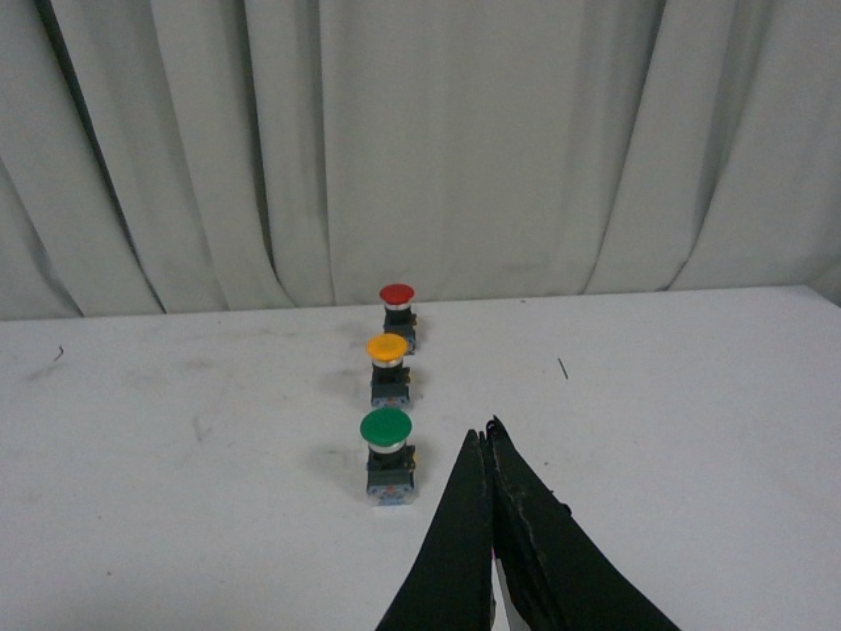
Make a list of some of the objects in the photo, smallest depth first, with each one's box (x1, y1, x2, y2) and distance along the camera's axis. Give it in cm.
- green push button: [360, 408, 411, 447]; 38.3 cm
- yellow push button: [367, 333, 409, 364]; 47.7 cm
- red push button: [380, 284, 415, 306]; 56.4 cm
- gray curtain: [0, 0, 841, 318]; 56.5 cm

